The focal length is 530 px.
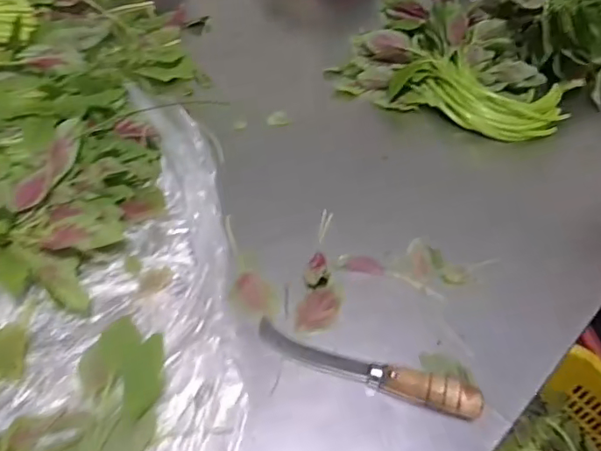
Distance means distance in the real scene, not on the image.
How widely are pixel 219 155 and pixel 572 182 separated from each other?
464mm

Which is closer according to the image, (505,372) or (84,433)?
(84,433)

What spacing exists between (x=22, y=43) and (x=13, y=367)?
1.405 feet

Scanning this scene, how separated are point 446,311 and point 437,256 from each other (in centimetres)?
5.8

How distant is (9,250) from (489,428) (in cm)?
46.7

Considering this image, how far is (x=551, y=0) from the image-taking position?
2.523 ft

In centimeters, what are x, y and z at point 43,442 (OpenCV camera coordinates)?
(-19.9, 16.4, 43.3)

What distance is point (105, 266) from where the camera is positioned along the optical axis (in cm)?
55.2

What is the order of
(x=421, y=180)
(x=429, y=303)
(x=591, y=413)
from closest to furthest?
(x=429, y=303) < (x=421, y=180) < (x=591, y=413)

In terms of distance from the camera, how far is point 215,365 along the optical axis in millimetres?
485

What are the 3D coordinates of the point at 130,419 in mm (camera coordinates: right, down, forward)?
(-136, 150, 446)

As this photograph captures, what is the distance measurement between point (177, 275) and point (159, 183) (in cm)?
12.7

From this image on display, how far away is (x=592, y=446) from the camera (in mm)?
1167

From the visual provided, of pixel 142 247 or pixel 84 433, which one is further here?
pixel 142 247

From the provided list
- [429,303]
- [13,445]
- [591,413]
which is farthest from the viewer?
[591,413]

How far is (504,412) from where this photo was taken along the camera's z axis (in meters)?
0.50

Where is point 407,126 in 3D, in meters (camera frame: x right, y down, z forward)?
(0.165, -0.157, 0.811)

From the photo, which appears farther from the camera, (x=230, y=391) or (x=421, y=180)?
(x=421, y=180)

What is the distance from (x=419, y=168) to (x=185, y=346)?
19.25 inches

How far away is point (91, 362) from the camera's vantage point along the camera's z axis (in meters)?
0.45

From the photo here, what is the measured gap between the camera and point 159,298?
534mm

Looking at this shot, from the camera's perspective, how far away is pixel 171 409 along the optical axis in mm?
463

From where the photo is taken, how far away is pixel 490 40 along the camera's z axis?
2.398 ft
